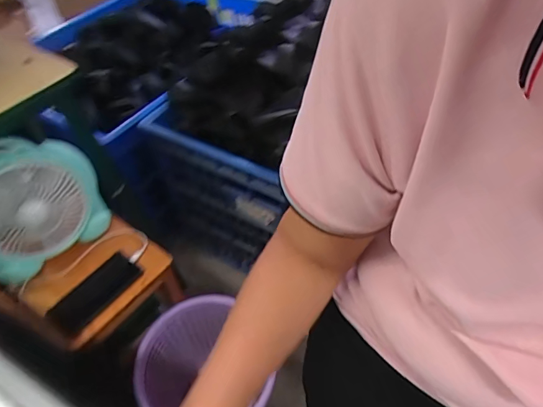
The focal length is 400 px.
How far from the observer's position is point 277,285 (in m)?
0.351

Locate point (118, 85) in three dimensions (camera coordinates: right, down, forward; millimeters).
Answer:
(-443, -343, 1165)

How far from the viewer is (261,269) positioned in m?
0.357

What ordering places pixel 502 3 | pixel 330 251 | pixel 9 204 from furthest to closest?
pixel 9 204 → pixel 330 251 → pixel 502 3

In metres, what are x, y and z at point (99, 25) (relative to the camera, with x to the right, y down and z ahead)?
(-0.530, -0.548, 1.230)

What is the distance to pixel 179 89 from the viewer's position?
3.263 ft

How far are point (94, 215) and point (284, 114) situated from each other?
42.8 cm

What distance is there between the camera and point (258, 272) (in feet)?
1.164

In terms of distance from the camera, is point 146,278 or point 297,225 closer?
point 297,225

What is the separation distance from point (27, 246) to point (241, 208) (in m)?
0.456

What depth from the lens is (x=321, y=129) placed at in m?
0.261

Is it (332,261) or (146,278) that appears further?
(146,278)

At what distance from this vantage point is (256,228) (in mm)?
1012

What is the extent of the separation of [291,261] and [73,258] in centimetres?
59.1

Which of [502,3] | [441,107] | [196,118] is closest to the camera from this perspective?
[502,3]

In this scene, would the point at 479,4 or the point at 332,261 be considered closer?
the point at 479,4

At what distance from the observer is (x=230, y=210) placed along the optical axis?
101.8 centimetres

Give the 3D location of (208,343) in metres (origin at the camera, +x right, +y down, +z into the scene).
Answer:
(-0.152, 0.337, 0.978)

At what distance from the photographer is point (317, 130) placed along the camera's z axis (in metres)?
0.266

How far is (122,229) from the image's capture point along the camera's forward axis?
0.830 metres

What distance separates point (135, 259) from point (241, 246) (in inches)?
15.86

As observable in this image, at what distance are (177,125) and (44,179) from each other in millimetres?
366

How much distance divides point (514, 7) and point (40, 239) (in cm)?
78.6
